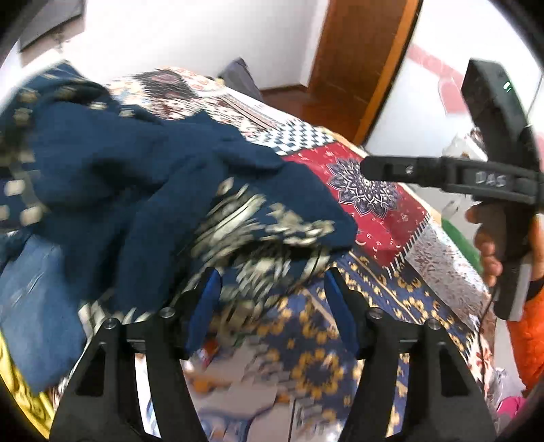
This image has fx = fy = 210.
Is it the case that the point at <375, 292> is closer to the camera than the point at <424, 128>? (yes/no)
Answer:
yes
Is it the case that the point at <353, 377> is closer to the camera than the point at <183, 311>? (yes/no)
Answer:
no
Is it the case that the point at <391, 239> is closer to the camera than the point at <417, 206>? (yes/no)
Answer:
yes
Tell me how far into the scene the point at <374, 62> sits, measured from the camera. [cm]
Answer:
116.1 centimetres
